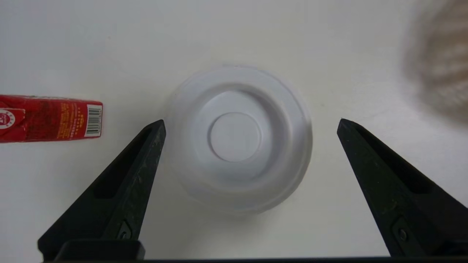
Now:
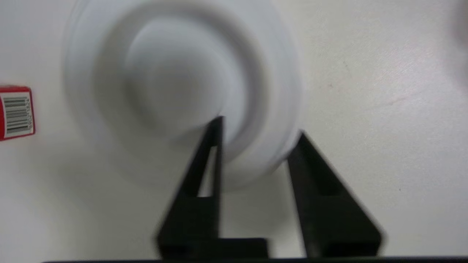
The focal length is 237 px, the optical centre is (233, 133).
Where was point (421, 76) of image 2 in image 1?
[386, 100]
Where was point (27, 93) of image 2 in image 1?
[100, 106]
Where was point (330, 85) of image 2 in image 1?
[323, 105]
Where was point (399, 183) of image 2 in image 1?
hidden
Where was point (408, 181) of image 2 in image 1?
hidden
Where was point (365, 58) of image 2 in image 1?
[346, 87]
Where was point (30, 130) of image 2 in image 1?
[98, 134]
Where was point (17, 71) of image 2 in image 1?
[94, 91]
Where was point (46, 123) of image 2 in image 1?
[109, 129]
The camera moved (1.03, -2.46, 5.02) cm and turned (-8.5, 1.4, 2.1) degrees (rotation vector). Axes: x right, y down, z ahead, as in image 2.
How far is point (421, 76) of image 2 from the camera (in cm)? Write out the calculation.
Match in image 1: (386, 100)
Lens distortion: small
With the camera's turn undone = (386, 100) rotated by (8.5, -1.4, -2.1) degrees = (381, 58)
Disparity in x = 381 - 421 = -40 px
Pixels from centre = 381 - 233 = 148 px
Depth = (focal length × move right - pixels from centre × move ahead) / disparity = (237 × 1.03 - 148 × 5.02) / (-40) = (244.11 - 742.96) / (-40) = -498.85 / (-40) = 12.5 cm
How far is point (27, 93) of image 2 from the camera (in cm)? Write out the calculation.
Match in image 1: (100, 106)
Lens distortion: small
With the camera's turn undone = (100, 106) rotated by (8.5, -1.4, -2.1) degrees = (87, 74)
Disparity in x = 87 - 27 = 60 px
Pixels from centre = 87 - 233 = -146 px
Depth = (focal length × move right - pixels from centre × move ahead) / disparity = (237 × 1.03 - (-146) × 5.02) / 60 = (244.11 - (-732.92)) / 60 = 977.03 / 60 = 16.3 cm
